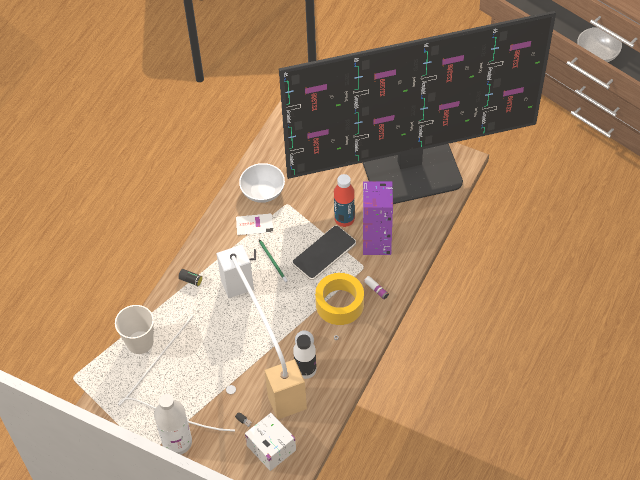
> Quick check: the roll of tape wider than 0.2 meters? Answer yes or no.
no
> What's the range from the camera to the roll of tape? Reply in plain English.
About 2.89 meters.
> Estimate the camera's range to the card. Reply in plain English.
3.08 meters from the camera.
